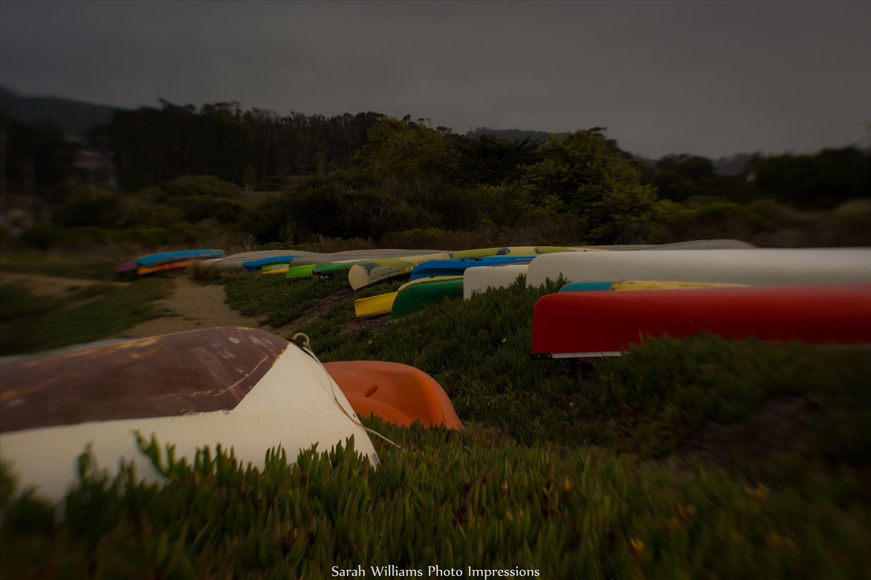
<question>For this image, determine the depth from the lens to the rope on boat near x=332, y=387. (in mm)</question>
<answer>Roughly 1782 millimeters from the viewpoint.</answer>
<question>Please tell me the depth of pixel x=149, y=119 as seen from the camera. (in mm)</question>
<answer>The camera is 1275 millimeters from pixel x=149, y=119.</answer>
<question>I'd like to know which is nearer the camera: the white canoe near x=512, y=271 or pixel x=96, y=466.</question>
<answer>Pixel x=96, y=466 sits closer.</answer>
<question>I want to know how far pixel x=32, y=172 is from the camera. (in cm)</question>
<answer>106.9 centimeters or so.</answer>
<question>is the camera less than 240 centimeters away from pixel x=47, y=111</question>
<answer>yes</answer>
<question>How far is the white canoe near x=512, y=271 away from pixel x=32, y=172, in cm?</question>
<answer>About 349.2 centimeters.</answer>
